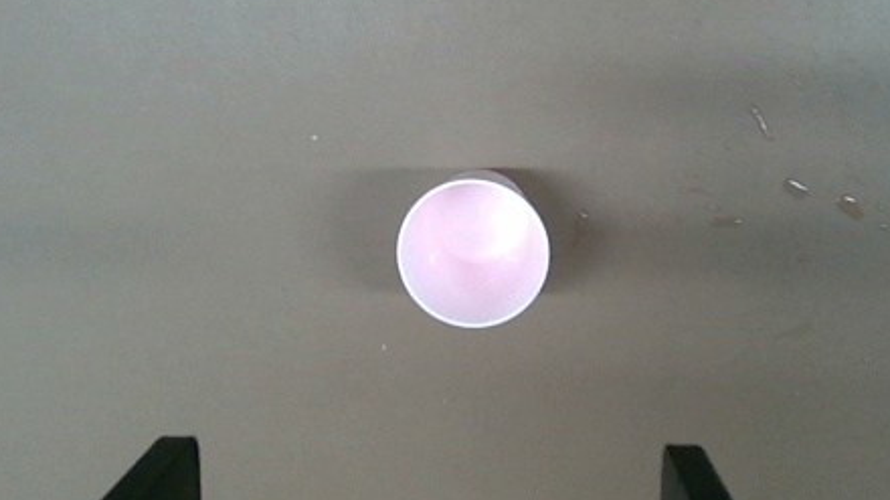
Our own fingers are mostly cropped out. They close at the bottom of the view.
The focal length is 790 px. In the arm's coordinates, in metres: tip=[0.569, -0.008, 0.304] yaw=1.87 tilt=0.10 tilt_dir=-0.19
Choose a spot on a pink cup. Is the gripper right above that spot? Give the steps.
Pink cup: pixel (472, 247)
Going straight down, the gripper lands at: (488, 206)
Offset right in the image ≈ -0.009 m
Offset up in the image ≈ -0.026 m
Image right, in the arm's axes = (cos(yaw), sin(yaw)) = (cos(1.87), sin(1.87)) = (-0.295, 0.956)
Image up, in the arm's axes = (-sin(yaw), cos(yaw)) = (-0.956, -0.295)
Move = offset right * image right + offset up * image up = -0.009 * (-0.295, 0.956) + (-0.026) * (-0.956, -0.295) = (0.028, -0.001) m
Target = tip + move = (0.569, -0.008) + (0.028, -0.001) = (0.597, -0.009) m
Length of the move = sqrt(0.028^2 + (-0.001)^2) = 0.028 m
Lined up (within 0.02 m)? 0.028 >= 0.02, so no
